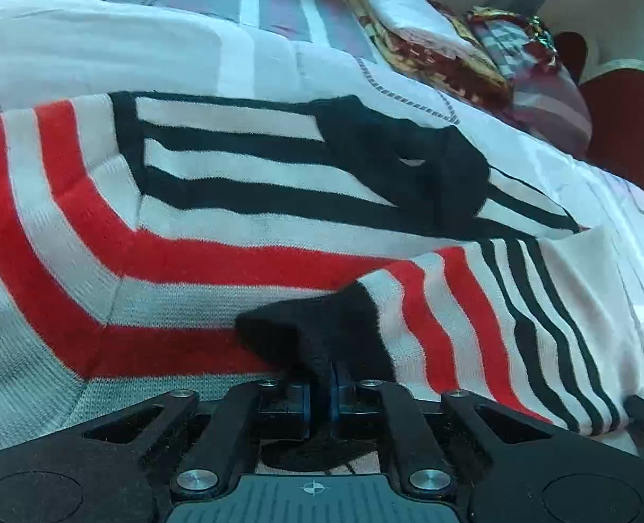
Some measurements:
Question: Checking: how far is the bedspread located at (48, 46) from the red heart-shaped headboard located at (632, 115)? [inches] A rough figure will do. Leave out the unit.
Answer: 77

Question: How do the red heart-shaped headboard located at (632, 115) and the bedspread located at (48, 46) compare, which is closer to the camera?
Answer: bedspread

Question: From this vantage point, how far off is the knit sweater located at (207, 232)? [inches] A rough figure will do. Leave out the unit.
Answer: 7

Question: What's the distance from my viewpoint to the spot at pixel (367, 54)? [inches] A rough figure will do. Leave out the unit.
Answer: 40

